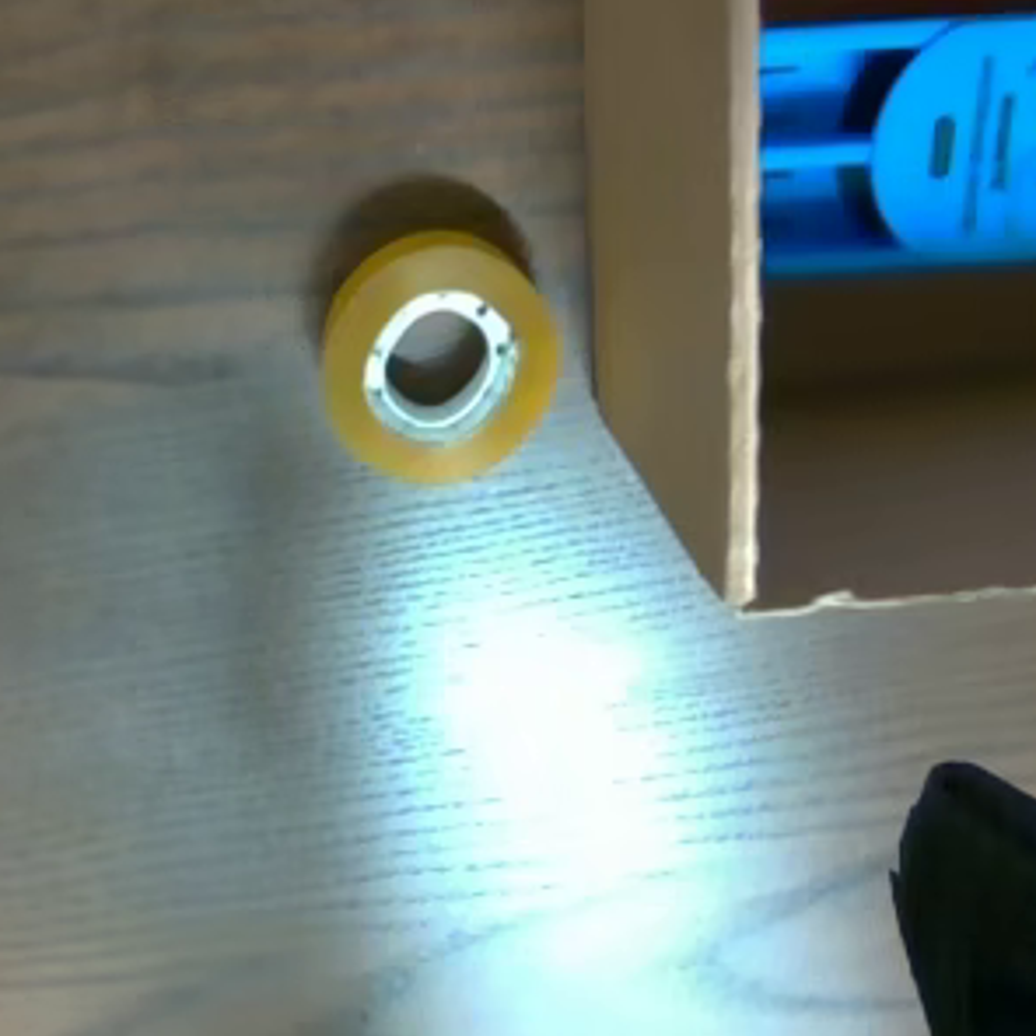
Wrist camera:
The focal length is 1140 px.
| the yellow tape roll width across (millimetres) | 55 |
